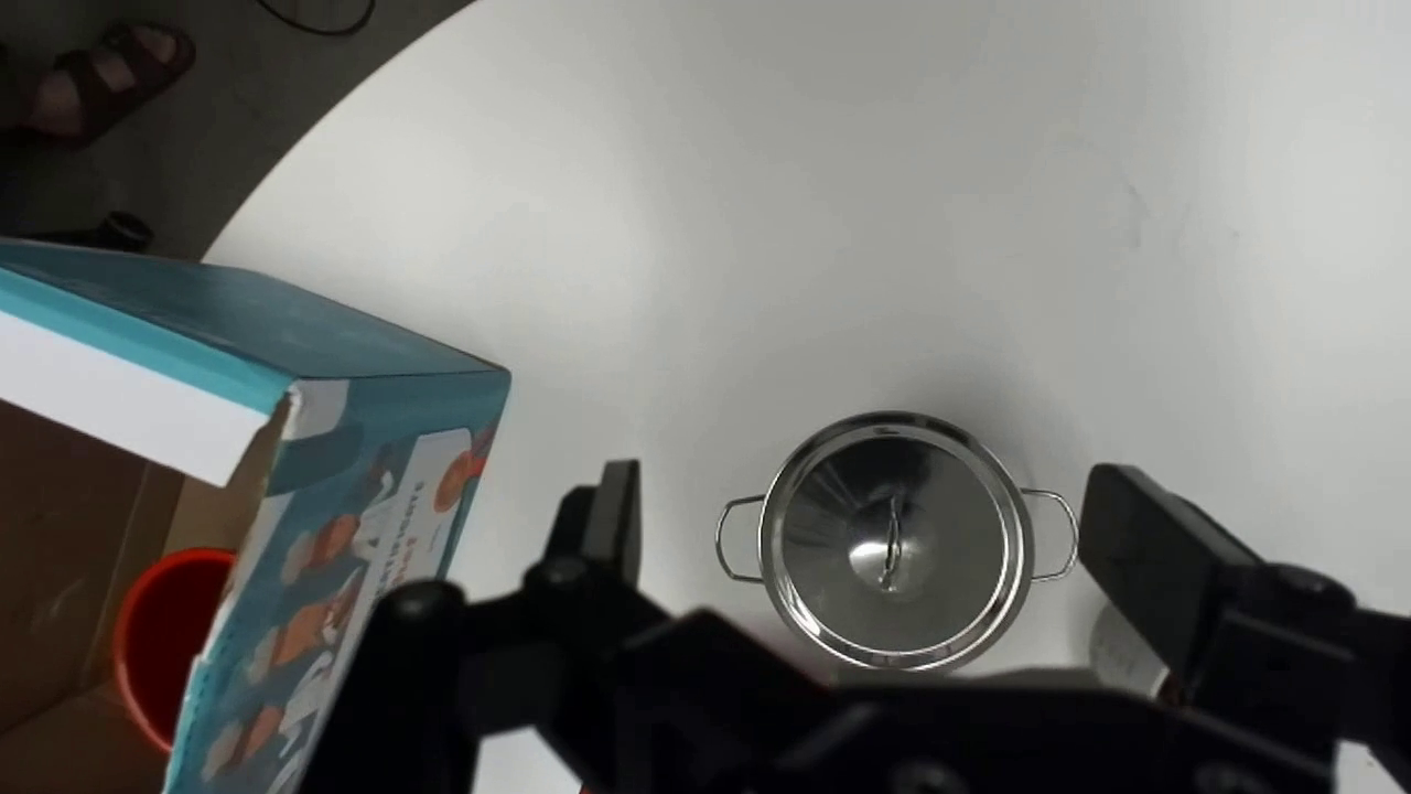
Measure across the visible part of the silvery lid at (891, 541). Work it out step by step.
Physical span ~ 10.0 cm
Endpoints: (758, 541), (1033, 541)
Apparent span = 1033 - 758 = 275 px
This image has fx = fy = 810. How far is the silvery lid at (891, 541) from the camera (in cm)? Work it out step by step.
Depth = focal length * physical span / apparent span = 810 * 10.0 / 275 = 29.5 cm
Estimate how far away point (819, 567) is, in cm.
31.5
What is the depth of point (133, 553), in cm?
41.5
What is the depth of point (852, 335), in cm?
36.7
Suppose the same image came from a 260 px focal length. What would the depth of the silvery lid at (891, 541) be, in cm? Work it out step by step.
Depth = focal length * physical span / apparent span = 260 * 10.0 / 275 = 9.5 cm
